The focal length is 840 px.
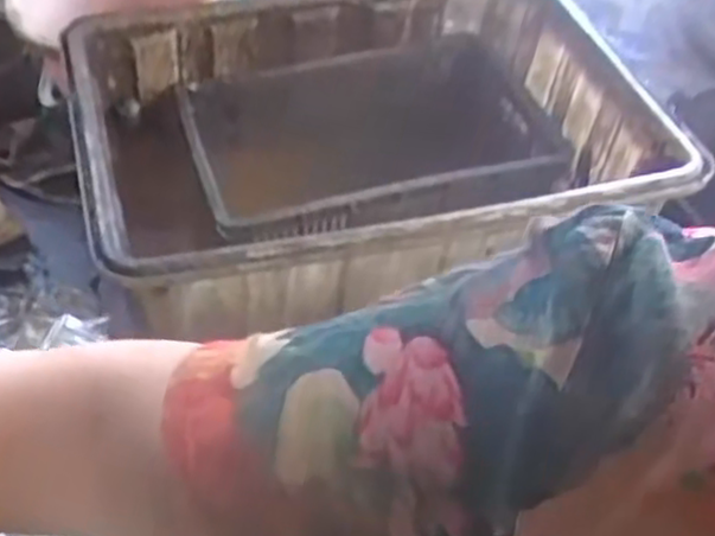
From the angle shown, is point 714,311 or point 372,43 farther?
point 372,43

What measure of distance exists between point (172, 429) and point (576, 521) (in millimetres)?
164

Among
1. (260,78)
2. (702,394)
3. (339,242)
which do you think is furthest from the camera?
(260,78)

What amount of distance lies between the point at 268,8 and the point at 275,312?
0.440 meters

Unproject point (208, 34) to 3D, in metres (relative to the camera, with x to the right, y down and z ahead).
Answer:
(-0.200, -0.305, 1.126)

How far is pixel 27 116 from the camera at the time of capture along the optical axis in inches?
56.26

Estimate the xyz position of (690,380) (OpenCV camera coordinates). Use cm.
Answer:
(7.8, 2.7, 20.5)

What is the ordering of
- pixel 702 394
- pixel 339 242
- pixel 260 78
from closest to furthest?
pixel 702 394
pixel 339 242
pixel 260 78

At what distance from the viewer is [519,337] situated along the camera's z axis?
0.232 metres

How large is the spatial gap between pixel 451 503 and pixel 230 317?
0.724 m

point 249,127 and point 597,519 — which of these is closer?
point 597,519

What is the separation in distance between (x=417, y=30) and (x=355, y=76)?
0.341 ft

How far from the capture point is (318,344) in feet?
0.977

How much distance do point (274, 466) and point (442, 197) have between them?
0.834m

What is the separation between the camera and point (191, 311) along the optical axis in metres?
0.922

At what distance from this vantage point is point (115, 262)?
32.59 inches

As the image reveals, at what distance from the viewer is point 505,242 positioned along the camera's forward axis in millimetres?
948

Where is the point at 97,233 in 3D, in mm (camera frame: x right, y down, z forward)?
(-271, -37, 855)

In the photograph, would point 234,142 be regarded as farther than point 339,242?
Yes

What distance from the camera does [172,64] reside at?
1.157m

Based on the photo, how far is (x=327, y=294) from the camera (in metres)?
0.951

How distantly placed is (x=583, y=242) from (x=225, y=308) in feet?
2.403

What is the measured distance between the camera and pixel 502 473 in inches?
8.97
